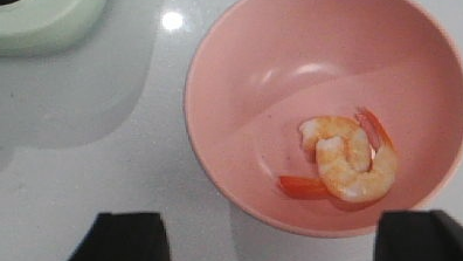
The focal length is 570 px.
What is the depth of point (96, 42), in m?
0.358
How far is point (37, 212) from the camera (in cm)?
31.8
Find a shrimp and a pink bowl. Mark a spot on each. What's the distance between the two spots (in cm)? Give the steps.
Shrimp: pixel (351, 184), depth ≈ 29.1 cm
Pink bowl: pixel (310, 46), depth ≈ 32.1 cm
Offset in the image plane ≈ 7.5 cm
Depth offset = 32.1 − 29.1 = 3.0 cm
Straight-line distance = √(offset in the image plane² + depth offset²) = √(7.5² + 3.0²) = 8.1 cm
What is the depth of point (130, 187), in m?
0.321
